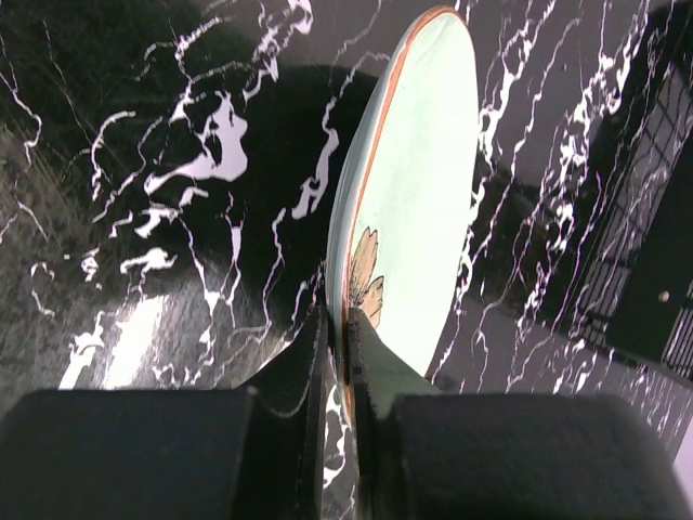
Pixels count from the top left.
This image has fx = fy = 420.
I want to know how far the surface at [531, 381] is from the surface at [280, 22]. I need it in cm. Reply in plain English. Estimated: 36.3 cm.
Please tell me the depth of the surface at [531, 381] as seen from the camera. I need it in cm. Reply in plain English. 39.7 cm or so.
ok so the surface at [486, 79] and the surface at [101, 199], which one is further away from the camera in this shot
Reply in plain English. I'd go with the surface at [486, 79].
